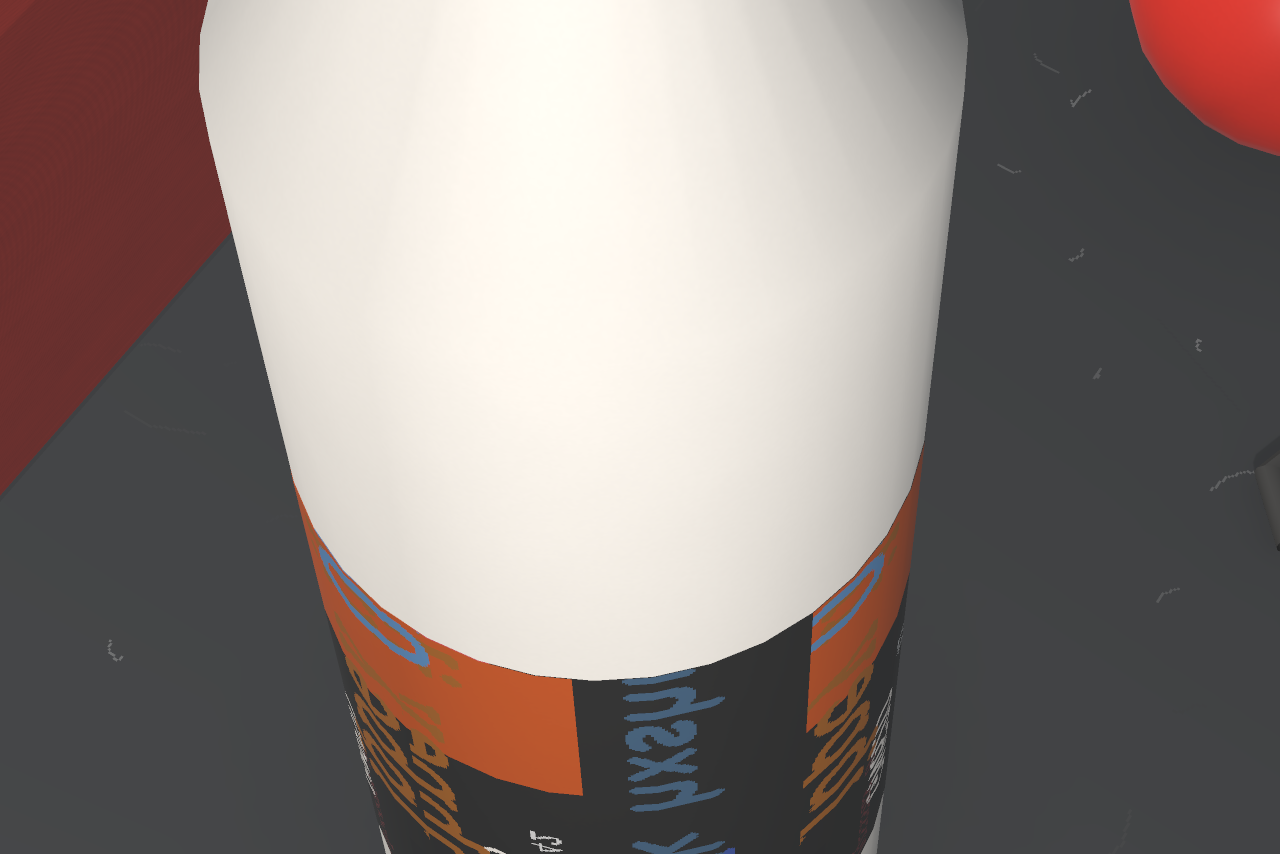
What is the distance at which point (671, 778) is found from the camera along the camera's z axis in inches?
16.47

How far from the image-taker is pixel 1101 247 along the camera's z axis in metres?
0.608

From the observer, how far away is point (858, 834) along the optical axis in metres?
0.488

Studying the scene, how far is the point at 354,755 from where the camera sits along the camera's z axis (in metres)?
0.555

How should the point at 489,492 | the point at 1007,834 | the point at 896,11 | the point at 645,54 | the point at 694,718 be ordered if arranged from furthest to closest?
the point at 1007,834, the point at 694,718, the point at 489,492, the point at 896,11, the point at 645,54

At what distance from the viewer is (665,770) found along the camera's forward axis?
0.415m

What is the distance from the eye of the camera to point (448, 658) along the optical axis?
39.5 centimetres

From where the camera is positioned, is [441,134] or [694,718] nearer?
[441,134]

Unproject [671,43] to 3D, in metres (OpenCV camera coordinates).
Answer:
(0.003, -0.039, 0.305)

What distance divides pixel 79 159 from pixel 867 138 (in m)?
0.961

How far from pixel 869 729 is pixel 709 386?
0.442 feet

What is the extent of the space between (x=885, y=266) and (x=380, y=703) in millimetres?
129

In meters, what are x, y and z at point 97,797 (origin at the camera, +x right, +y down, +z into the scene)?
(-0.099, 0.068, 0.552)

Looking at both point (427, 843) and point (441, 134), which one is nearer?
point (441, 134)

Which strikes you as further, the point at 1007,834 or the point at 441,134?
the point at 1007,834

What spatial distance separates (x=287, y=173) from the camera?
32.6 centimetres

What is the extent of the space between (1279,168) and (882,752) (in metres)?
0.197

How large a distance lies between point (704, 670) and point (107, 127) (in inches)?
35.67

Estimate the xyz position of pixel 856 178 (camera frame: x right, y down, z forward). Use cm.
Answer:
(2.3, -2.7, 32.4)

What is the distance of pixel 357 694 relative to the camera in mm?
443

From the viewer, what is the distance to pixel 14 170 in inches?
47.53

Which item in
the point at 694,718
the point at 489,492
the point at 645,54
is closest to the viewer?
the point at 645,54

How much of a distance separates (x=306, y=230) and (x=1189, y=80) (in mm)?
302
